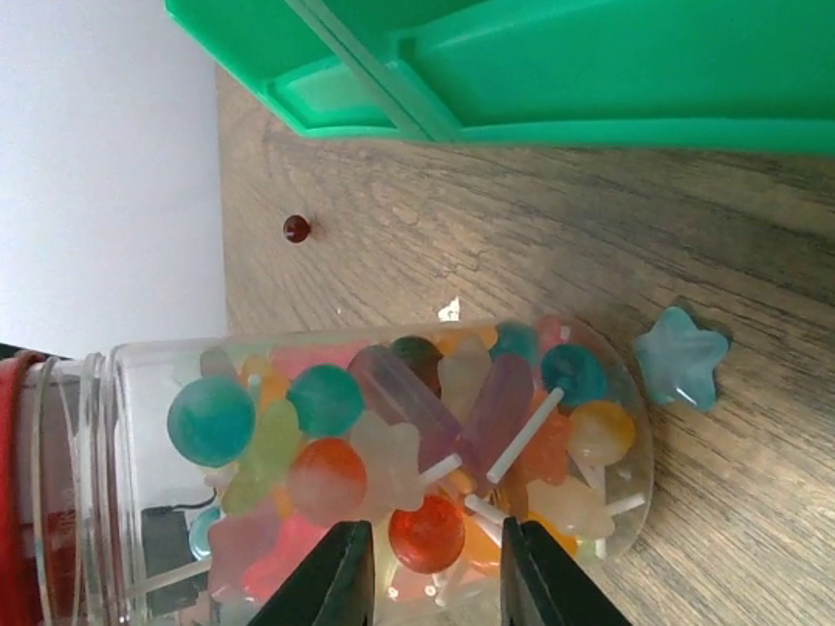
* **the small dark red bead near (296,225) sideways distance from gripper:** 8.0 centimetres left
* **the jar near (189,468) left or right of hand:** Left
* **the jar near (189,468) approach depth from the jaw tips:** 0.8 centimetres
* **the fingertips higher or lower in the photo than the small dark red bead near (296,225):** Lower
